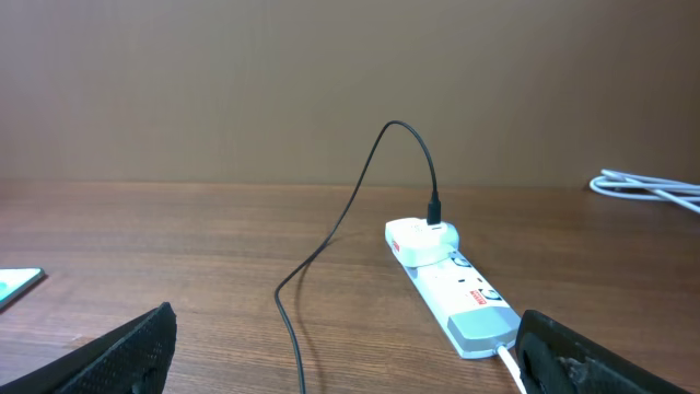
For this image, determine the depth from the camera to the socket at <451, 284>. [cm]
I'd estimate 35 cm.
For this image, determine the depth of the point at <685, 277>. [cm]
I'd estimate 38 cm.
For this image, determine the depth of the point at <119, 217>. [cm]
I'd estimate 56 cm.
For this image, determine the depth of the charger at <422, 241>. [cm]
I'd estimate 37 cm.
